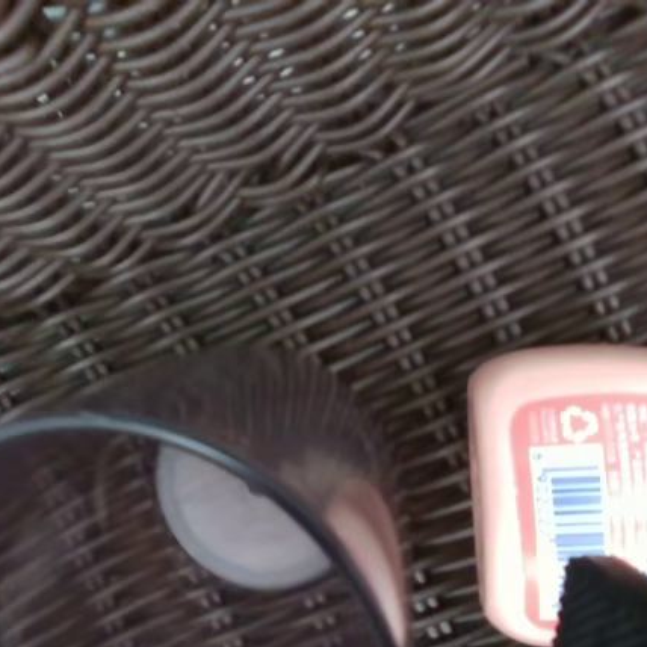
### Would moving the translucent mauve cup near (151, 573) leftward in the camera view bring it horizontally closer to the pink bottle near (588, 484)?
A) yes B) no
B

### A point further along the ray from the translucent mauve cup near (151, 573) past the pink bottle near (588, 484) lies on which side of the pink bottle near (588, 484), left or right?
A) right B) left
A

